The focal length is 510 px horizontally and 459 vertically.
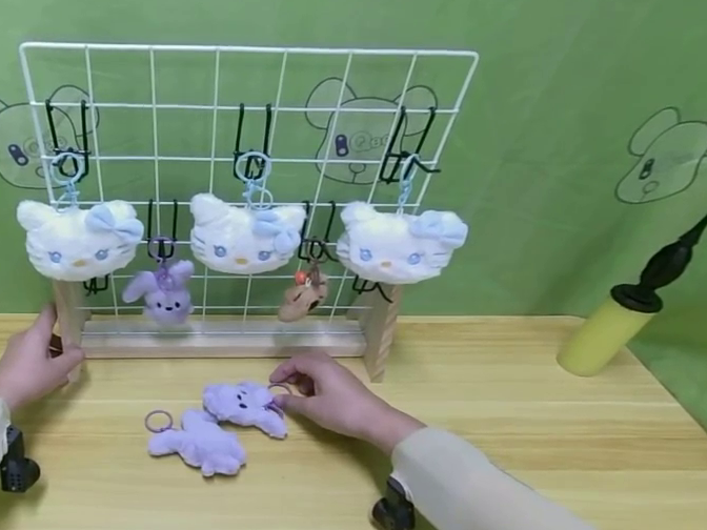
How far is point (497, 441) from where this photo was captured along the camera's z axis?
1.962 feet

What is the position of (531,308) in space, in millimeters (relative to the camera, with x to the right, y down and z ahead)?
(226, 67, 777)

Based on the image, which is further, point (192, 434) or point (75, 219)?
point (192, 434)

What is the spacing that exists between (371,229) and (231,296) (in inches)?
9.44

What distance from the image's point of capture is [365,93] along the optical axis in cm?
50.4

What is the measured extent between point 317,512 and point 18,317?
1.362ft

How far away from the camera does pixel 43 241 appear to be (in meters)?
0.392

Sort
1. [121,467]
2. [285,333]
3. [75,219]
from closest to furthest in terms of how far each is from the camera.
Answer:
[75,219], [121,467], [285,333]

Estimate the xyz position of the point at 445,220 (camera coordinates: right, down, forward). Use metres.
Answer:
(0.074, -0.042, 0.486)

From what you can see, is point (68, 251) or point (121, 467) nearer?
point (68, 251)

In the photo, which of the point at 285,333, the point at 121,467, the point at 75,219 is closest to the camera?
the point at 75,219

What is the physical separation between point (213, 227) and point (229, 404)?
0.204 m

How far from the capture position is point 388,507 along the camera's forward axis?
44.8cm

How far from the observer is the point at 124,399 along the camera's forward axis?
1.663 ft

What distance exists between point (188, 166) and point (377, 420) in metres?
0.318

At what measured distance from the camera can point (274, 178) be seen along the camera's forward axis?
21.10 inches

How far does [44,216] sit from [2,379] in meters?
0.171

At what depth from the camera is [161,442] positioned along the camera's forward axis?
465mm

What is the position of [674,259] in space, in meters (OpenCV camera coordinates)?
(0.296, -0.003, 0.608)

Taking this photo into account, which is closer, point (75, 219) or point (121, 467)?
point (75, 219)

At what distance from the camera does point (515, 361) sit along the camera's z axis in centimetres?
71.3

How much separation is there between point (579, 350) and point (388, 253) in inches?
12.88

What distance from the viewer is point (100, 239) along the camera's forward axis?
41.0 centimetres
